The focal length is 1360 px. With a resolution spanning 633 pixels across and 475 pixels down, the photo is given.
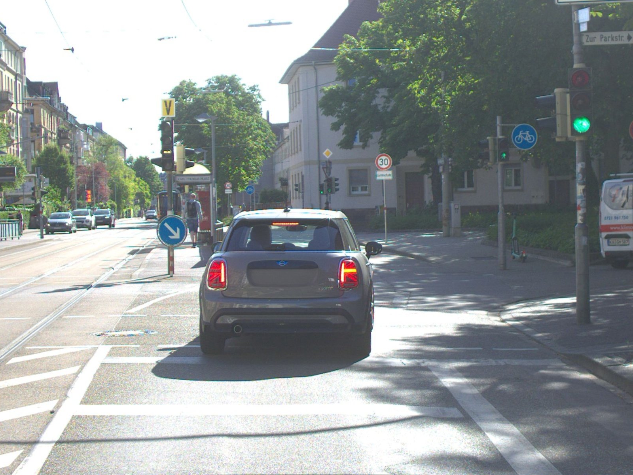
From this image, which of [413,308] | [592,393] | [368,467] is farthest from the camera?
[413,308]

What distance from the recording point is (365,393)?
10932mm

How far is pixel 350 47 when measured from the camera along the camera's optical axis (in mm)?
75192

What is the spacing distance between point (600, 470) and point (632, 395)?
3402 millimetres

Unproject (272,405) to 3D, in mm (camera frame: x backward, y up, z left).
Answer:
(-10375, -1279, 335)

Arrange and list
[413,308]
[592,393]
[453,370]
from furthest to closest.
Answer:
[413,308] → [453,370] → [592,393]

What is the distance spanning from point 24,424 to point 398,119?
6658cm

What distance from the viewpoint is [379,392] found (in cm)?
1108

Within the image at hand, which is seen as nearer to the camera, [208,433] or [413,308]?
[208,433]

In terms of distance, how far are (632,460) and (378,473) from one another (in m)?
1.61

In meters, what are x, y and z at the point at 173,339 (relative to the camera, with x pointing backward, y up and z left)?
(-14.88, -1.12, 1.57)

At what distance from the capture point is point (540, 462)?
832 cm

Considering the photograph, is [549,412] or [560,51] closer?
[549,412]

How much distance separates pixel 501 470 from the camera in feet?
26.7

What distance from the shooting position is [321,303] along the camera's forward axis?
496 inches

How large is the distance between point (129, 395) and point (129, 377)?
110cm

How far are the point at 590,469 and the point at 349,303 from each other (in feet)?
16.0

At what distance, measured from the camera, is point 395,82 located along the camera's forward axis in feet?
251

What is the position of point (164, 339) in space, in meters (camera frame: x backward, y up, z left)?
(-14.82, -1.11, 1.66)

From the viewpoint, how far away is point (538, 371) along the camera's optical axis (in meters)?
12.4

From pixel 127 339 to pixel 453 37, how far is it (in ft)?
80.9

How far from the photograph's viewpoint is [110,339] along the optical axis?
589 inches

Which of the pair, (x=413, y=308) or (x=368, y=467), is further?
(x=413, y=308)
